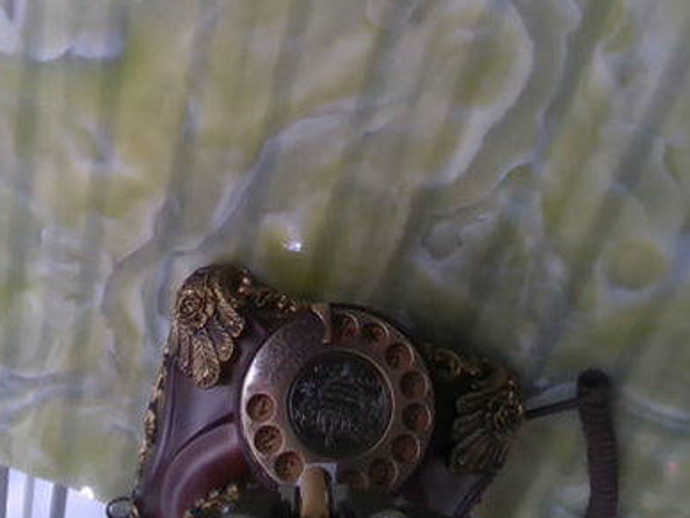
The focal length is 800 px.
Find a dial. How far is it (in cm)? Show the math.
Pixel: (338, 403)
Endpoints: (243, 393), (433, 399)
Size in the image = √((433 − 243)² + (399 − 393)²) = 190 px
True size ≈ 8.1 cm
Distance from the camera = focal length × true size ÷ size in the image = 800 × 8.1 ÷ 190 = 34.1 cm
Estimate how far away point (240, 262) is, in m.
0.414
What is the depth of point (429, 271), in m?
0.398
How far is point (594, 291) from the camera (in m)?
0.387
